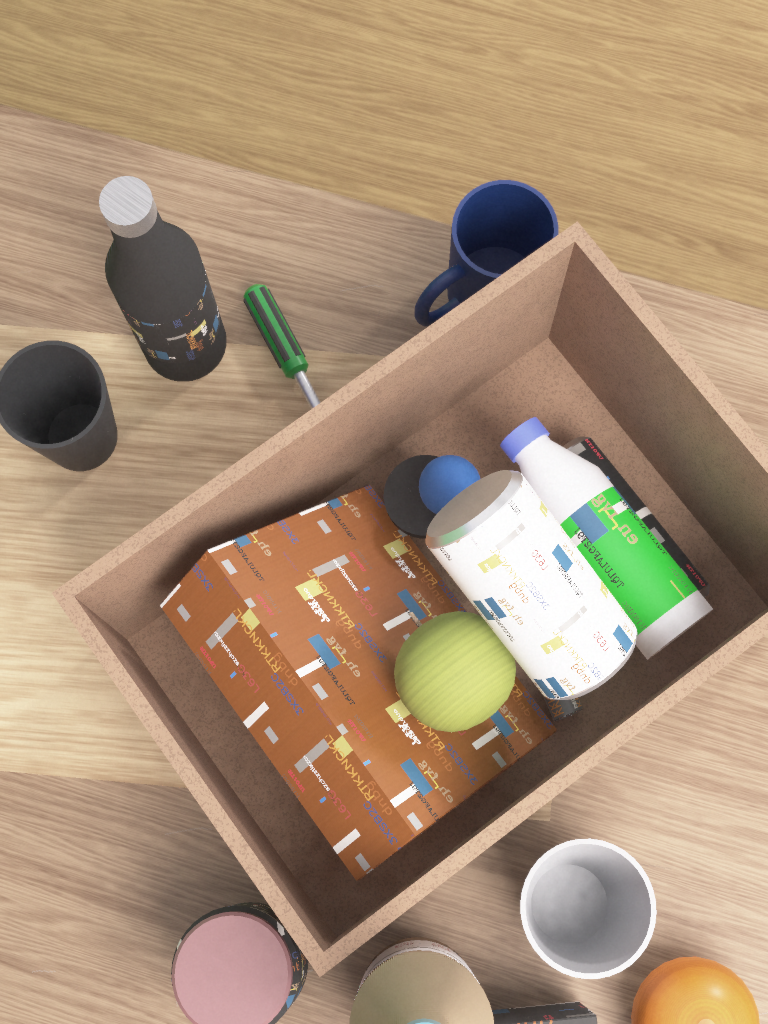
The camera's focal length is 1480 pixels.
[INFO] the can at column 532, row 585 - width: 6 cm.
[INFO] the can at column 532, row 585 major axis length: 13 cm.
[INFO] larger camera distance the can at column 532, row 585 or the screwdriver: The screwdriver.
